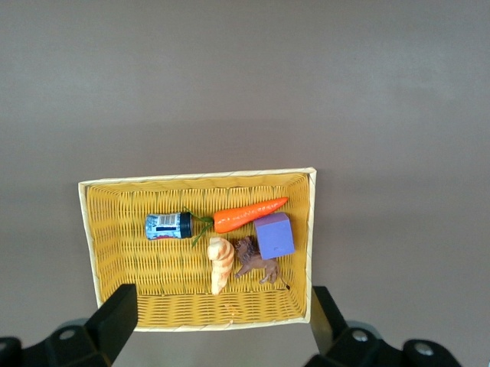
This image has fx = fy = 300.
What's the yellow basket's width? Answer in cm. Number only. 38.3
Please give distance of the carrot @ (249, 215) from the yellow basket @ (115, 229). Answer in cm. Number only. 25.2
